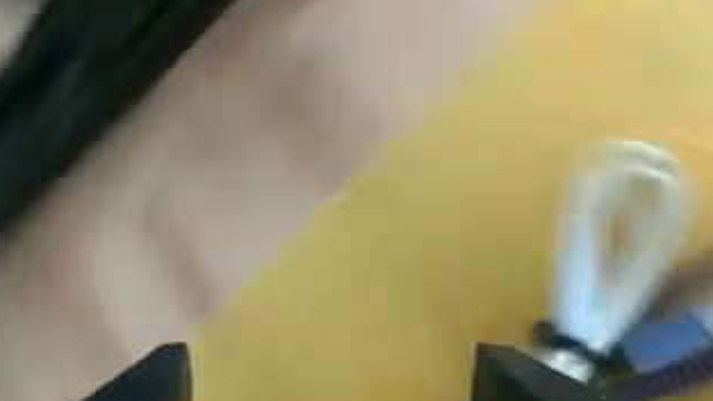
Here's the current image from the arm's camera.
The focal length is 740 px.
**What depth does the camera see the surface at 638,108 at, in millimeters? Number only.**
233

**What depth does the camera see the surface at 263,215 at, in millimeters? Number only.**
281

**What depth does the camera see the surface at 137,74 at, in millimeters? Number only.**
323

